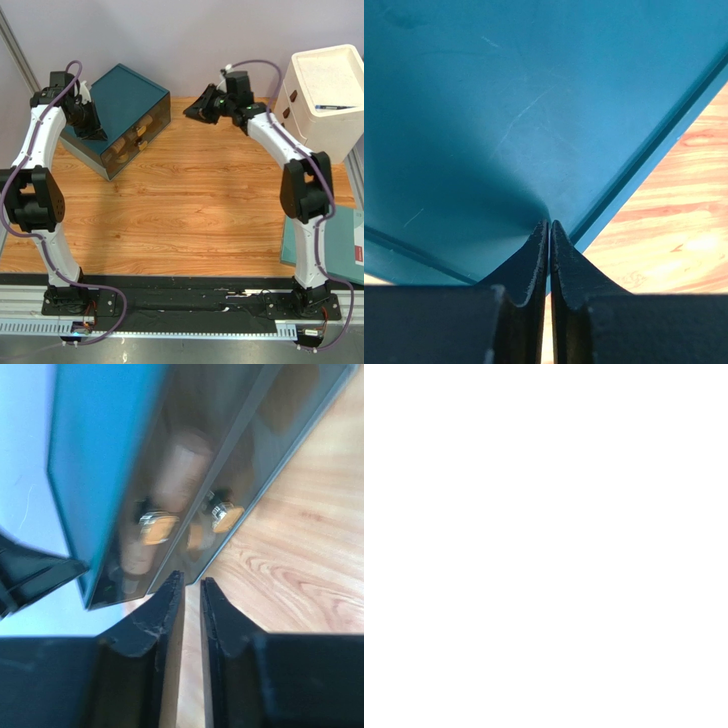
### Report fingertip-to-beige tube near column 180, row 462 range. Give it in inches. No need to be exact. Write numbers in words.
Five inches

### how far ahead along the gripper direction is the gold knobs near column 156, row 527
Give it in inches. No need to be exact. Write numbers in words.
Four inches

### Is the gold knobs near column 156, row 527 leftward or rightward of the gripper?
Left

